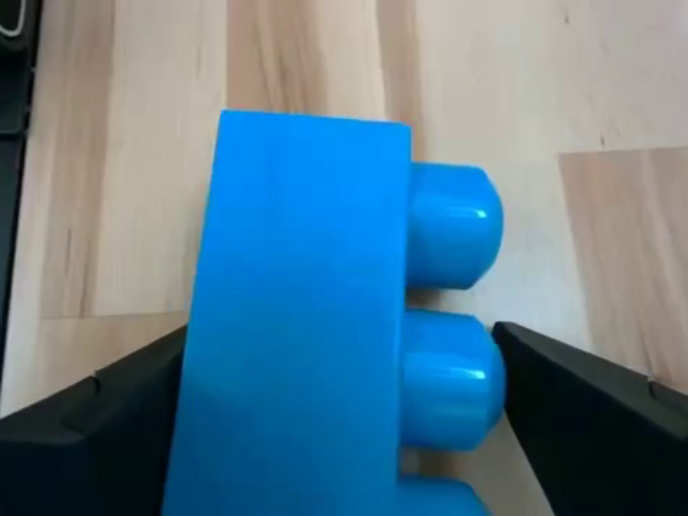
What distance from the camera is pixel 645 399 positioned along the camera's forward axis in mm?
71

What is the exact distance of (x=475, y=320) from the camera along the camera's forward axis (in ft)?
0.309

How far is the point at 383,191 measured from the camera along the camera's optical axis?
8.7cm

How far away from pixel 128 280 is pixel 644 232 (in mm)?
126

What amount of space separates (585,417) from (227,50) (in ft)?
0.382

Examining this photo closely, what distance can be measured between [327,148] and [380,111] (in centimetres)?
3.9

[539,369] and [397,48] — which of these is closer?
[539,369]

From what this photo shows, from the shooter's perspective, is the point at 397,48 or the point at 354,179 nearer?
the point at 354,179

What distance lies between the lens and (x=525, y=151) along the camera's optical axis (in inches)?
4.76

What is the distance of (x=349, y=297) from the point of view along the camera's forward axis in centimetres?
8.2

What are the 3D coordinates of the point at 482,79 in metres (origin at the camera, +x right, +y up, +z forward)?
(0.036, 0.047, 0.125)

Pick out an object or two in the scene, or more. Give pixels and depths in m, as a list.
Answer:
- blue studded plastic block (328, 316): 0.081 m

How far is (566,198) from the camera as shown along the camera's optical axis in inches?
4.68

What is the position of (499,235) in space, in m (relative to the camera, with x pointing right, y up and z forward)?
(0.031, 0.004, 0.094)

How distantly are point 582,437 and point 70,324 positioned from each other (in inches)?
4.20

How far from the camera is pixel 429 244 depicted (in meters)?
0.090

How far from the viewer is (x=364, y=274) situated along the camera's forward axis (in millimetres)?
83

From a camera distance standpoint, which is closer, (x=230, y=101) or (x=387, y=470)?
(x=387, y=470)
